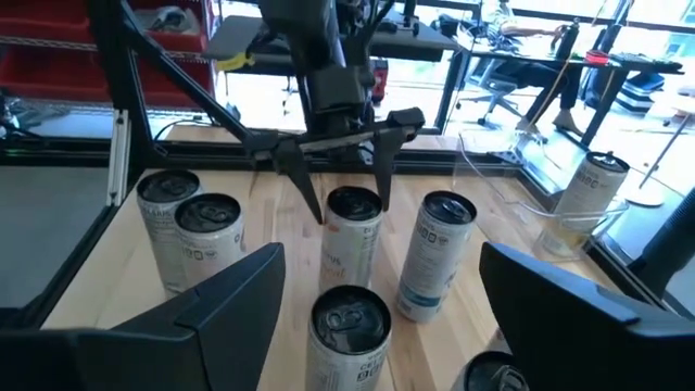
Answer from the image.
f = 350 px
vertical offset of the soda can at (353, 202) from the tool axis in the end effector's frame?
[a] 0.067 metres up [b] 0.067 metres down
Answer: b
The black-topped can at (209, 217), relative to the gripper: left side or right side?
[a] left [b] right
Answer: a
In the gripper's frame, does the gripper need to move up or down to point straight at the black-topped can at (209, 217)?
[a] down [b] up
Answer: a
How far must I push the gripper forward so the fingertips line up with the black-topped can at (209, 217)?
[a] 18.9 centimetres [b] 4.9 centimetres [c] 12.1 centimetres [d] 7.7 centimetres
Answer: a
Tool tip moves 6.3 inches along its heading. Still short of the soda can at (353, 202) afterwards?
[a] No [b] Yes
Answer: b
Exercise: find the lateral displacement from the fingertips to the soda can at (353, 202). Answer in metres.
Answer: 0.012 metres to the left
